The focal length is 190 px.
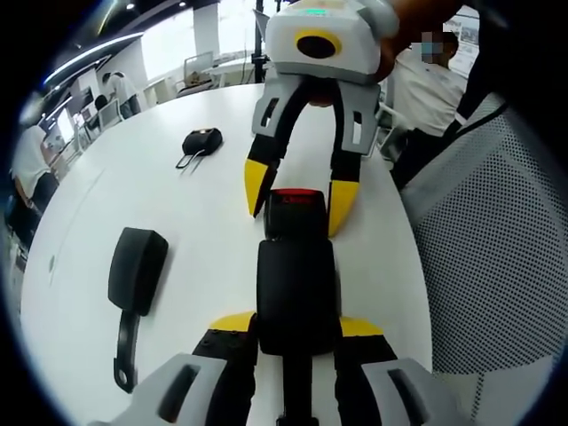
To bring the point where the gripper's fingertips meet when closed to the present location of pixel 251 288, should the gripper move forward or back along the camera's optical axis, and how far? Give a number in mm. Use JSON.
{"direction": "forward", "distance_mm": 23}

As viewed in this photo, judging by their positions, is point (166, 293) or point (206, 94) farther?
point (206, 94)

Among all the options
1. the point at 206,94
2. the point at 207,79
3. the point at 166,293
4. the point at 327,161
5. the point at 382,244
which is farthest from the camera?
the point at 207,79

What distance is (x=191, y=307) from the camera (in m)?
0.125

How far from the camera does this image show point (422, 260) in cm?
17.0

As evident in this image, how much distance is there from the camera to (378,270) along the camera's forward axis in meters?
0.149

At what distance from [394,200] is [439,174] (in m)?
0.065

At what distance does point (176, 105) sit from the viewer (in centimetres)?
44.2

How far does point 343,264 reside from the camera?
0.152 m

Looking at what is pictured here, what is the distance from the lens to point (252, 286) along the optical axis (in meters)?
0.139

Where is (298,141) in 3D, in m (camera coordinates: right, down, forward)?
(0.007, -0.129, 0.257)

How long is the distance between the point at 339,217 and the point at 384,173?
13.2 cm

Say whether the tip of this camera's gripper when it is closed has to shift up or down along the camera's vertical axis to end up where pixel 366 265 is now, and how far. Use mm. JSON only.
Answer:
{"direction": "up", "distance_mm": 27}

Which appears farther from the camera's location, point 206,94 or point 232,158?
point 206,94

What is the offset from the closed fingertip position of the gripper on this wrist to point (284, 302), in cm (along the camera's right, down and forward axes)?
(-0.9, -1.7, -1.3)

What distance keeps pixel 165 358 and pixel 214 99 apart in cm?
58.8

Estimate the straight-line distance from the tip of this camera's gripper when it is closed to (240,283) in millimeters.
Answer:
55

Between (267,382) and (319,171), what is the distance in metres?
0.218

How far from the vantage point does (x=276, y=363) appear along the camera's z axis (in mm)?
107

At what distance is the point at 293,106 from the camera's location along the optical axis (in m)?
0.137

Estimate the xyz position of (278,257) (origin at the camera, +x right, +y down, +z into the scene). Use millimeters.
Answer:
(-10, 18, 116)

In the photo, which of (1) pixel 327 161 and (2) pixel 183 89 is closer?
(1) pixel 327 161

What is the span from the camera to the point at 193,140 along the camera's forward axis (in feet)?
0.729

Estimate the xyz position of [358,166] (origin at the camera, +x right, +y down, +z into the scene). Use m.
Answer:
(0.050, -0.048, 0.133)

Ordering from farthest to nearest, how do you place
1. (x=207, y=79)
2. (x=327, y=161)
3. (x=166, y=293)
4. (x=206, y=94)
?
(x=207, y=79)
(x=206, y=94)
(x=327, y=161)
(x=166, y=293)

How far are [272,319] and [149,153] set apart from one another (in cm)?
36.3

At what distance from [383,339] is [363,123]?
144mm
